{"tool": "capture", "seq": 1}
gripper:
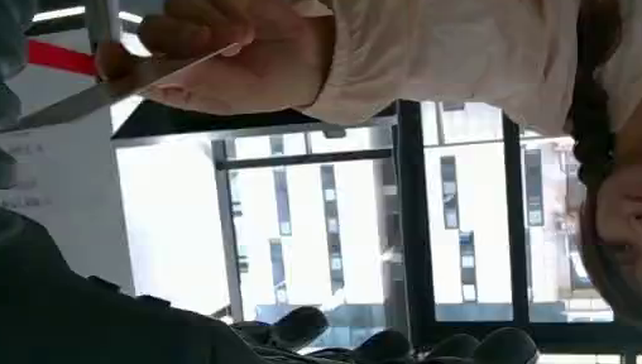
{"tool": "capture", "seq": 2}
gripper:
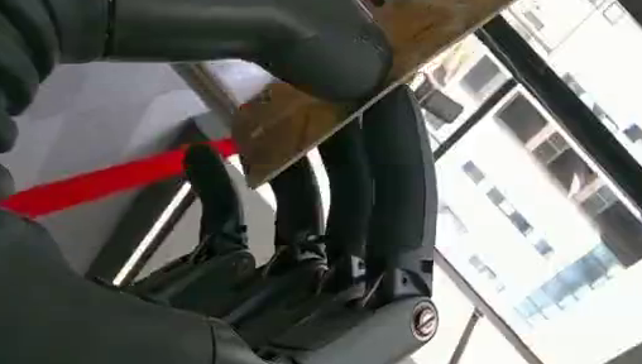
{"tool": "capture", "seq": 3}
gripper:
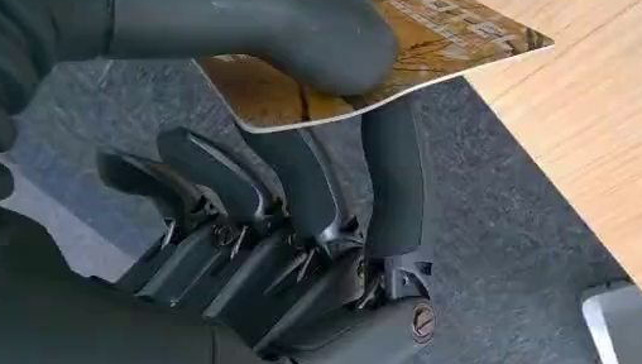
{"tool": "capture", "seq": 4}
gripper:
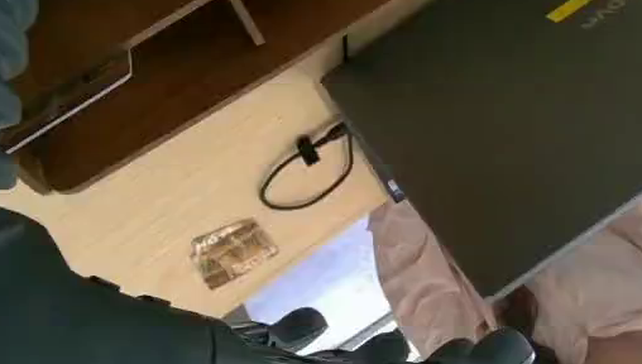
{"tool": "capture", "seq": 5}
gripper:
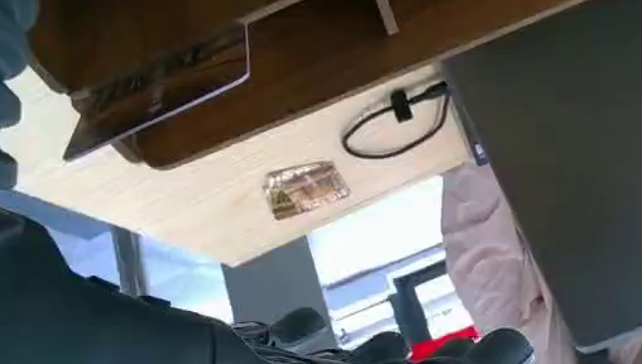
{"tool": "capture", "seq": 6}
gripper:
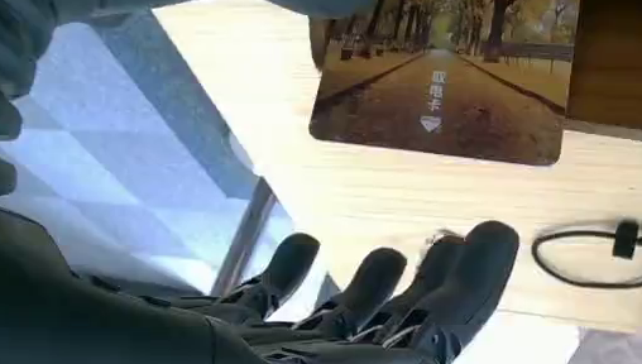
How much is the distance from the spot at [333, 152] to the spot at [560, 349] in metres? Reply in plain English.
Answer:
approx 2.29 meters
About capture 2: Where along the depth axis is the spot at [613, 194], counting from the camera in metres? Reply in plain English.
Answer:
It's about 3.24 meters away.
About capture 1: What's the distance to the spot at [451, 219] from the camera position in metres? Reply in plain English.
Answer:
It's about 3.49 meters away.
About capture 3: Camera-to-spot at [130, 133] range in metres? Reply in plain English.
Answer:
1.20 meters from the camera.
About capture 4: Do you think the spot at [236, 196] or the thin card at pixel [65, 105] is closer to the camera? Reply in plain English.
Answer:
That would be the thin card at pixel [65, 105].
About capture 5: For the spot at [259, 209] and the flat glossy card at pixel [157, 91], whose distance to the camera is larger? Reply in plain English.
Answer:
I think the spot at [259, 209].
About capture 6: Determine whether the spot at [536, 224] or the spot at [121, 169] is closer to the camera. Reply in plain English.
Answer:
It's the spot at [536, 224].
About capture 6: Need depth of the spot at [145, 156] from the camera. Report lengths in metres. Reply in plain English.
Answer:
It's roughly 2.02 meters from the lens.
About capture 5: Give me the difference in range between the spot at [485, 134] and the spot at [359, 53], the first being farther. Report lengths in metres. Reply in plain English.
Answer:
Just about 0.12 meters.
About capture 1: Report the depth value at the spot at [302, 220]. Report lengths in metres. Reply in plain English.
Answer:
3.85 meters, roughly.
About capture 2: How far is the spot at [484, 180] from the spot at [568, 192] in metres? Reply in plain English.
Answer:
About 0.55 meters, straight-line.
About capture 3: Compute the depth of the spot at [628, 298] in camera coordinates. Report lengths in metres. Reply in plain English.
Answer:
Around 1.09 meters.
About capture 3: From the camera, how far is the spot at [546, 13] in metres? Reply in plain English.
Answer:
I'd estimate 0.19 meters.
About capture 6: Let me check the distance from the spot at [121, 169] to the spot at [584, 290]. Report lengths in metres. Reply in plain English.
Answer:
roughly 1.97 meters
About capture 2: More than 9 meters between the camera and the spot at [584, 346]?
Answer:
No
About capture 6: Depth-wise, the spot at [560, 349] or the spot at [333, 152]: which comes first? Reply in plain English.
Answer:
The spot at [333, 152], it seems.
